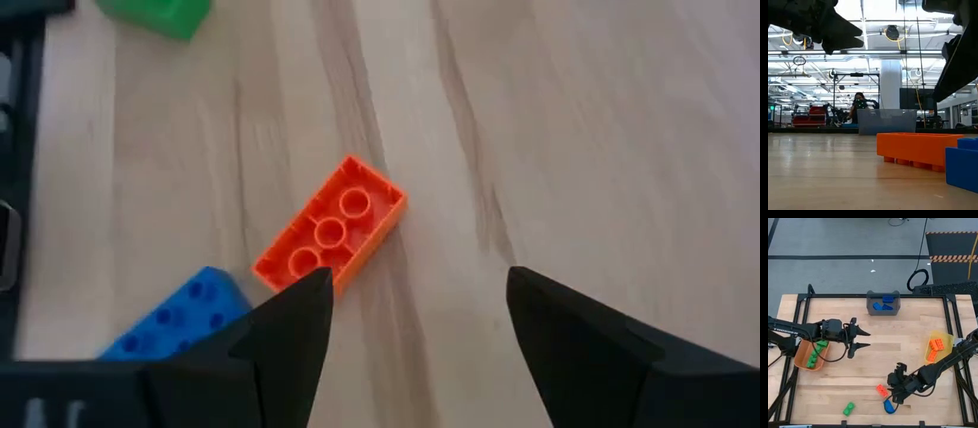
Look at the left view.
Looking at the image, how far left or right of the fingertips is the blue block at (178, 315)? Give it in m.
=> 0.09 metres to the left.
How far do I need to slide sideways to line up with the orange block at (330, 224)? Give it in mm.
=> 32 millimetres to the left.
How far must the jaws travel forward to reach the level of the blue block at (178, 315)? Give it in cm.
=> 3 centimetres.
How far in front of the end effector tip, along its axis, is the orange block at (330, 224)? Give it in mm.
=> 51 millimetres.
